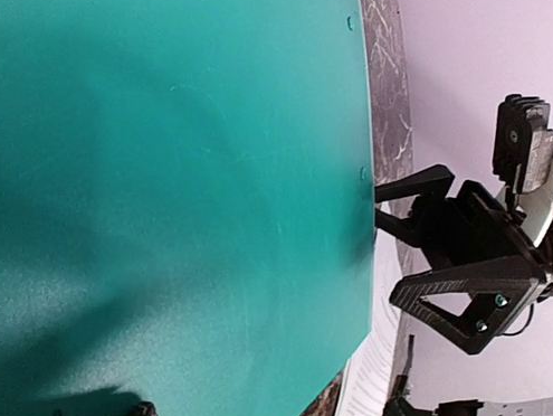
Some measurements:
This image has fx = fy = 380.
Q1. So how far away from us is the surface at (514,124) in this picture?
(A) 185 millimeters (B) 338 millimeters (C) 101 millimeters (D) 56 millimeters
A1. A

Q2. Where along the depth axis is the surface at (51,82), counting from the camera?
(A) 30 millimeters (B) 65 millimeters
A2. B

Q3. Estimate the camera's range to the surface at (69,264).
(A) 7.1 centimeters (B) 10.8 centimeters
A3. A

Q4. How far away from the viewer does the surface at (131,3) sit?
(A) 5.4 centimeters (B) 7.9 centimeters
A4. B

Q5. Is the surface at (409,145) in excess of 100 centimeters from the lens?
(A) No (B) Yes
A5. A

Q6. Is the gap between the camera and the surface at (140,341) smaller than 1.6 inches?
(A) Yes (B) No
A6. B

